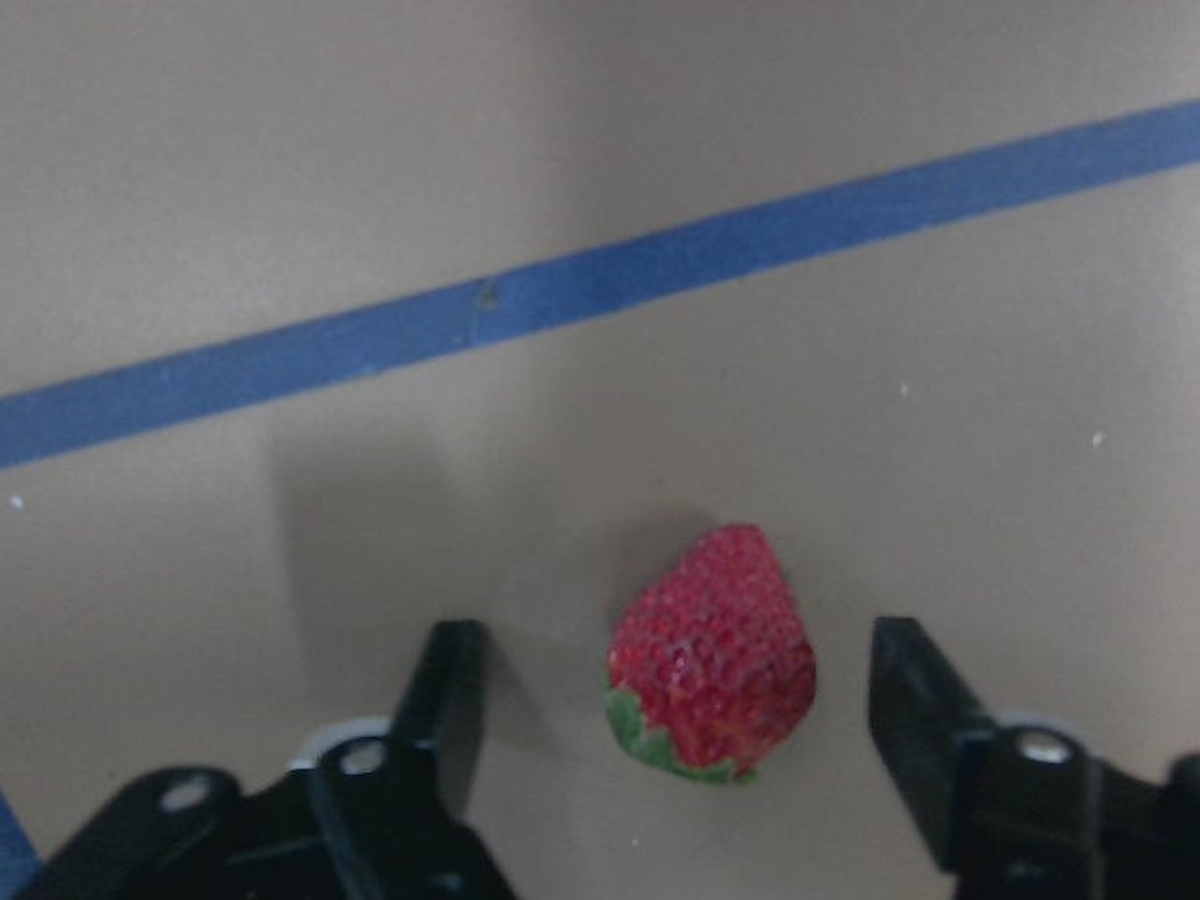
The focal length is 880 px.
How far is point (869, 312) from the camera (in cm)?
14.1
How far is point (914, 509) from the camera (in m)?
0.155
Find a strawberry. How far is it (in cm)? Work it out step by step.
Location: (709, 657)
Opposite edges: (633, 754), (786, 584)
Apparent span = sqrt((786 - 633)^2 + (754 - 584)^2) = 229 px
True span: about 3.5 cm
Depth = focal length * true span / apparent span = 880 * 3.5 / 229 = 13.4 cm
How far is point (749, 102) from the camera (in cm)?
12.7
